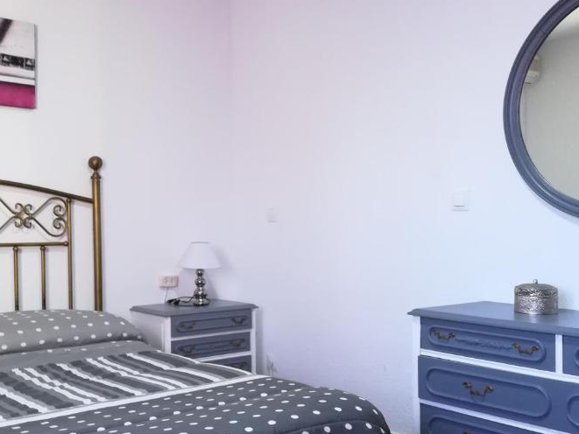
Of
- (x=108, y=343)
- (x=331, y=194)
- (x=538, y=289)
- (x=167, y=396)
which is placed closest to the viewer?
(x=167, y=396)

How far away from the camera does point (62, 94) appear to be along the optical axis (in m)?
3.49

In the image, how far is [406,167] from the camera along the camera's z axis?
3.20m

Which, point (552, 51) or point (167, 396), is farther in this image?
point (552, 51)

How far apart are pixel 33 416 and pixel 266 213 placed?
7.36ft

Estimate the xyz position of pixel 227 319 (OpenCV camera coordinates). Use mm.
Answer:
(-330, 546, 3667)

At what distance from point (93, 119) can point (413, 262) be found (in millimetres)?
1789

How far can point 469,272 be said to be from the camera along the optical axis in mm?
2928

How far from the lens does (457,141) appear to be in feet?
9.82

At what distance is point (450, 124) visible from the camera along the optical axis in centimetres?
302

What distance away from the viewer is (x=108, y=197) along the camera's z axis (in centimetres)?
364

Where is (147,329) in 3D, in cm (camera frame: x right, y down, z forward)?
(-75, 59, 362)

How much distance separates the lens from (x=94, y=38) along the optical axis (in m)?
3.62

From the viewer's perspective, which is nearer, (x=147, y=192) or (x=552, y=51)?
(x=552, y=51)

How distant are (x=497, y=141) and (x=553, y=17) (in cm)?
50

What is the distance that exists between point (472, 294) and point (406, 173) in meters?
0.64

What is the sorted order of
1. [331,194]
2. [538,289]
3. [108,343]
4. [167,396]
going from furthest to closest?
[331,194] → [108,343] → [538,289] → [167,396]

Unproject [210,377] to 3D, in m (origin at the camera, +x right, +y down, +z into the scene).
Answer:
(-0.27, 0.55, 2.34)

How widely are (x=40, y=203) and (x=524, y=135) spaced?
7.36 feet

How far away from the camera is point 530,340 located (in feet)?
7.32

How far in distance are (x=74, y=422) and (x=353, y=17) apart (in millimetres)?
2427

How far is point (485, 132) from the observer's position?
9.46ft

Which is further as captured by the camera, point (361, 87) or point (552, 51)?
point (361, 87)
